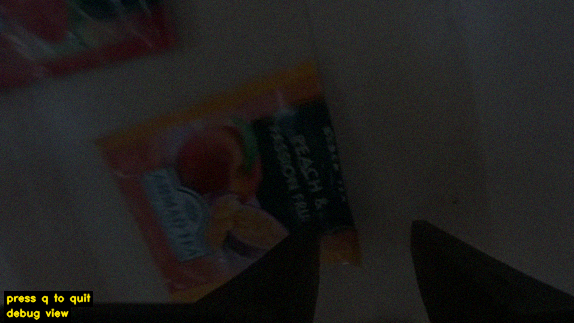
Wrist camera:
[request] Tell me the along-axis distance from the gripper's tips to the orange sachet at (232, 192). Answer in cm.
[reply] 1.1 cm.
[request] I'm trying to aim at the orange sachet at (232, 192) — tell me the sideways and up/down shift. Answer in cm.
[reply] 4.5 cm left, 0.9 cm up.
